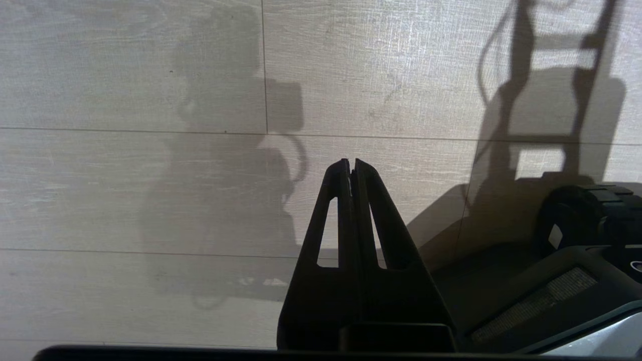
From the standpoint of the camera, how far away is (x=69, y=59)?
40.2 cm

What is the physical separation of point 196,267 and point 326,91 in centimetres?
34.7

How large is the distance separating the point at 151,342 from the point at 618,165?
0.800 meters

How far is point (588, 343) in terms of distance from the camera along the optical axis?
0.801 ft

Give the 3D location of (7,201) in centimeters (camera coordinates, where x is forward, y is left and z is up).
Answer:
(48.3, 47.4, -2.8)

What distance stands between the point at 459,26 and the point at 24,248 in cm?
71.4

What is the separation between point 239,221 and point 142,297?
9.35 inches

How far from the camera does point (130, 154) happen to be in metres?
0.450

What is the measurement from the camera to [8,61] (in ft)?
1.325

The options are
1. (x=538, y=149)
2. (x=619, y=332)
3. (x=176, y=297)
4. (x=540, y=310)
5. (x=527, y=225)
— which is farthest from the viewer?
(x=176, y=297)

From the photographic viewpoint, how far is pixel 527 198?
18.41 inches

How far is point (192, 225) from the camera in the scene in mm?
493

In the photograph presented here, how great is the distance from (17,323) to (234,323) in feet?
1.301

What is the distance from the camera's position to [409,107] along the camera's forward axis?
0.419 m

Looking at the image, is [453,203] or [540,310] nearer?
[540,310]

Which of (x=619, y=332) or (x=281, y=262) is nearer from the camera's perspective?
(x=619, y=332)

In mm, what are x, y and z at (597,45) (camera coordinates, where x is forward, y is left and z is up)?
(387, -327, 163)

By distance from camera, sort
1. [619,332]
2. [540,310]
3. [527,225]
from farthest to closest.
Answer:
1. [527,225]
2. [540,310]
3. [619,332]

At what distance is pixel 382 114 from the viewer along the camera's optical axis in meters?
0.423

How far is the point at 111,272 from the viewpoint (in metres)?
0.532

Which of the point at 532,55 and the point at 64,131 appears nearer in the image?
the point at 532,55

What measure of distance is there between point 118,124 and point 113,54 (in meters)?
0.088

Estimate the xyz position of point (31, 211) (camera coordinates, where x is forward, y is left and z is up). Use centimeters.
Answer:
(48.9, 44.4, -4.4)
